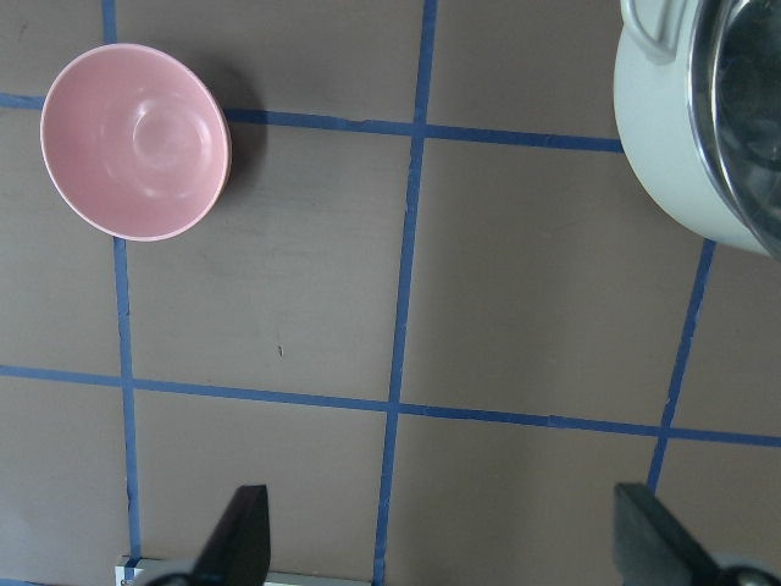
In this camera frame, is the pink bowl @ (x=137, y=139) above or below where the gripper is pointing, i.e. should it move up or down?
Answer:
up
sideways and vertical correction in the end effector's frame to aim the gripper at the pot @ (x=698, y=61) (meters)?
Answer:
right 0.150 / up 0.167
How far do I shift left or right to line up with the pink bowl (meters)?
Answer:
left 0.210
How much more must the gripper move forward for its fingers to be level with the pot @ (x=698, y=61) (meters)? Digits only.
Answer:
0.157
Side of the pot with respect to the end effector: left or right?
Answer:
right
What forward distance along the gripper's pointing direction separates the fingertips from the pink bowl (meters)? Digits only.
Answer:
0.291
